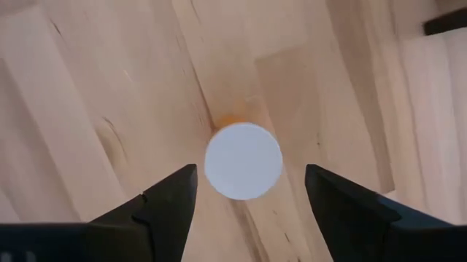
Is the orange bottle still farther away than 3 inches along the line the tool tip is pointing? (Y/N)
=> N
